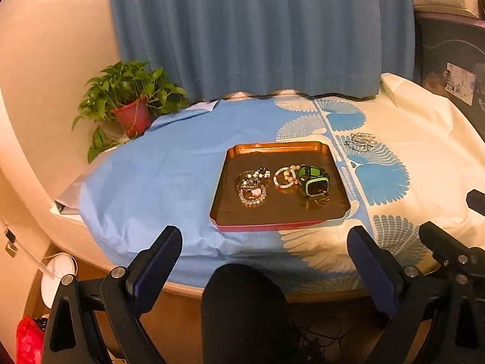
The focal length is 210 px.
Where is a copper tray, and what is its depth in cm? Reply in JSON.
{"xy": [287, 210], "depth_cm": 37.7}
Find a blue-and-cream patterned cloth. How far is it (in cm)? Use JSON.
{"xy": [429, 156], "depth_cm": 45.2}
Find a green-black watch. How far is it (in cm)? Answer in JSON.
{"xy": [313, 179], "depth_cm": 37.3}
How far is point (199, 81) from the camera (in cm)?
79.4
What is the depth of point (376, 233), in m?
0.308
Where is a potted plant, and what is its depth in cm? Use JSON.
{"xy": [129, 93], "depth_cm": 61.3}
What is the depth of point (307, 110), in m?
0.725
